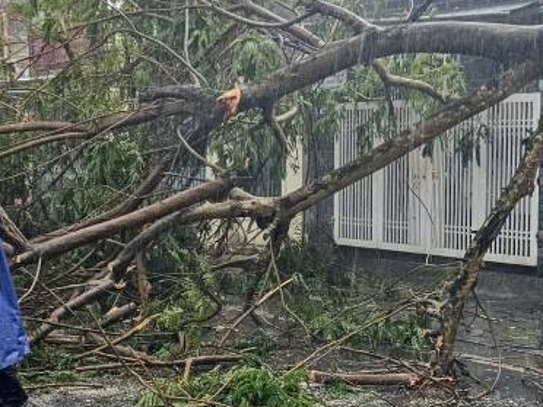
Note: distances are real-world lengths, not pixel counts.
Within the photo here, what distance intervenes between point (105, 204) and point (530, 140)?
11.9 ft

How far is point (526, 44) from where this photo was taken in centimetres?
812

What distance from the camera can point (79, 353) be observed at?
22.7ft

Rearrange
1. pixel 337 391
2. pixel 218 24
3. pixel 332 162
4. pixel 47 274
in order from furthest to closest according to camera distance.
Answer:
1. pixel 332 162
2. pixel 218 24
3. pixel 47 274
4. pixel 337 391

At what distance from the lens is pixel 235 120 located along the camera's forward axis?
9634 millimetres

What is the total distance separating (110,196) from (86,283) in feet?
4.43

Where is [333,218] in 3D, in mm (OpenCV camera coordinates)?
(947, 224, 15032)

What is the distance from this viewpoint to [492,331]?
8758mm

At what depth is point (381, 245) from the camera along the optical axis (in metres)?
14.2

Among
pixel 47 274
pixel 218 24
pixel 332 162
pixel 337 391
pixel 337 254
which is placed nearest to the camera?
pixel 337 391

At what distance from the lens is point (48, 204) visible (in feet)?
28.8

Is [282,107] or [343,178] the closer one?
[343,178]

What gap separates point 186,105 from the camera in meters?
8.51

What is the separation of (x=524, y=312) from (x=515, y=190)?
368cm

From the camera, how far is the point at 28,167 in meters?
8.71

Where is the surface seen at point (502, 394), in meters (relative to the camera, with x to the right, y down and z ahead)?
(1.53, 1.27, 6.52)

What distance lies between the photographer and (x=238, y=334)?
7.87 metres

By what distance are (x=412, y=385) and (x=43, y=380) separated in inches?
97.6

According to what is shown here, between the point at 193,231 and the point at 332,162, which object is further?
the point at 332,162

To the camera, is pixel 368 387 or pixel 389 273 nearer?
pixel 368 387

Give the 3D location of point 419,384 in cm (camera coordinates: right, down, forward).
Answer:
(98, 121, 654)

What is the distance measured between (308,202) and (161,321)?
1537 millimetres

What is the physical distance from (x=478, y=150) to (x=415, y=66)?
5.97 ft
